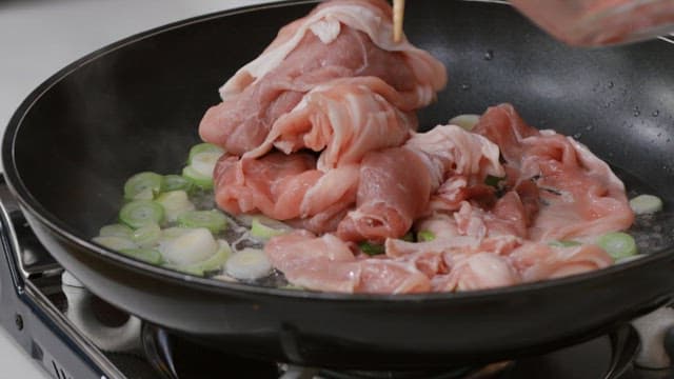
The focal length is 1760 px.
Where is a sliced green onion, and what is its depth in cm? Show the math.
Pixel: (189, 247)
Edge pixels: (161, 253), (216, 242)
Apparent span = √((216 − 161)² + (253 − 242)²) = 56 px
Actual span ≈ 2.2 cm
Depth = focal length × actual span ÷ apparent span = 1760 × 2.2 ÷ 56 = 69.1 cm
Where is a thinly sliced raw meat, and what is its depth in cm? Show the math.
Pixel: (342, 121)
Edge pixels: (243, 155), (412, 113)
Apparent span = √((412 − 243)² + (155 − 113)²) = 174 px
Actual span ≈ 6.9 cm
Depth = focal length × actual span ÷ apparent span = 1760 × 6.9 ÷ 174 = 69.8 cm
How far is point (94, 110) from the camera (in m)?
0.746
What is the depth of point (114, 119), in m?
0.758
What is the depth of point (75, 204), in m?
0.714
